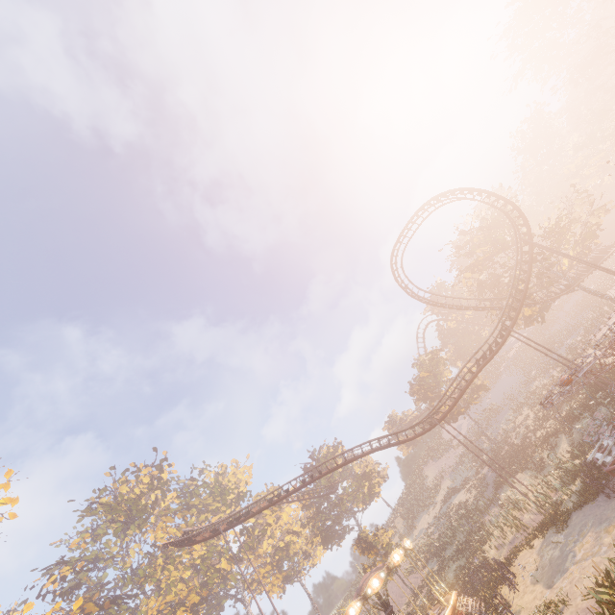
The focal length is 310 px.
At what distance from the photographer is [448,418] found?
4509cm

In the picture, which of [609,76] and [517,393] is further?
[609,76]

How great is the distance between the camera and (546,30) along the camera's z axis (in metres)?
56.8

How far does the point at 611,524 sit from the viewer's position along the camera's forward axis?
42.2 ft

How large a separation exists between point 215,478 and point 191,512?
230 inches

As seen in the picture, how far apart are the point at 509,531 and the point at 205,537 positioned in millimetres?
26463

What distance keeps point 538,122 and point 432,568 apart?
71716mm

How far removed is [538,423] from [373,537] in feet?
79.2

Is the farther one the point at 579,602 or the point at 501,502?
the point at 501,502

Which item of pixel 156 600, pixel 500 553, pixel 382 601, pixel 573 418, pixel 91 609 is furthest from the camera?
pixel 156 600

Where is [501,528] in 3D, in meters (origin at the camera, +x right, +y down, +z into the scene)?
(16.35, 18.62, 25.97)

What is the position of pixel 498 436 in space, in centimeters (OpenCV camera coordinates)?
(2764, 1873, 4456)

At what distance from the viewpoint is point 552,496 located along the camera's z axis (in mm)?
22859

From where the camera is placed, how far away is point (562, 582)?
12852mm

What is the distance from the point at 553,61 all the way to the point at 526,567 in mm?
78856

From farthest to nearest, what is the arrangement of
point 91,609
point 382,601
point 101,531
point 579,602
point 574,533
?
1. point 101,531
2. point 91,609
3. point 382,601
4. point 574,533
5. point 579,602

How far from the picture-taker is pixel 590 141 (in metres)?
50.2

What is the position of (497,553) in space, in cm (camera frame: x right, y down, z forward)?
(1428, 1855, 2314)

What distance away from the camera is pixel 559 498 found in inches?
834

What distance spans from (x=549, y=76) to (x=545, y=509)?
261 ft

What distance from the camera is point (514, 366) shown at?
6288cm

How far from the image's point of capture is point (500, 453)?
4066 centimetres

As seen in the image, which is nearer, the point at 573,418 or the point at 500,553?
the point at 500,553
